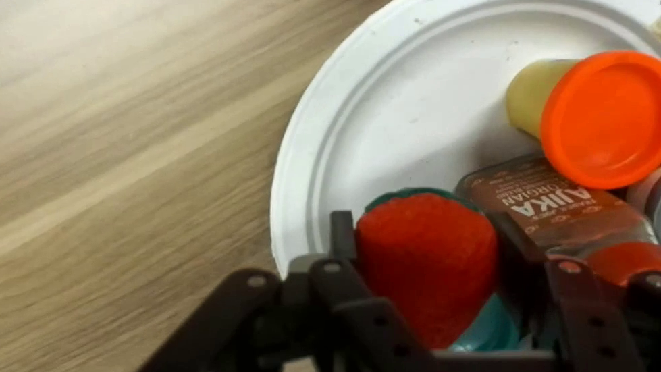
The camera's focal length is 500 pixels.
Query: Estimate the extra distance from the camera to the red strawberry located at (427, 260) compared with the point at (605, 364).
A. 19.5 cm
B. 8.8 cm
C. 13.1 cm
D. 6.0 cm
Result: D.
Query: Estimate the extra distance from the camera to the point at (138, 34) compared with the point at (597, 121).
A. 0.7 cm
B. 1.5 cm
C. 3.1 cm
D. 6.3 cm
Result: C.
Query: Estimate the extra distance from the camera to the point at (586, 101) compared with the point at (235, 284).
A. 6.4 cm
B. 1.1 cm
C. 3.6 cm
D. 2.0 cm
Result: A.
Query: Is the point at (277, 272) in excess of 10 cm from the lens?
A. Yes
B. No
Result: A.
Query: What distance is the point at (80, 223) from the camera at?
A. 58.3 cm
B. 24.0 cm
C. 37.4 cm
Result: B.
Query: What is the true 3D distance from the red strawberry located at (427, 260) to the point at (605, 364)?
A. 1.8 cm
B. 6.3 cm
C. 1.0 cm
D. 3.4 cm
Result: B.
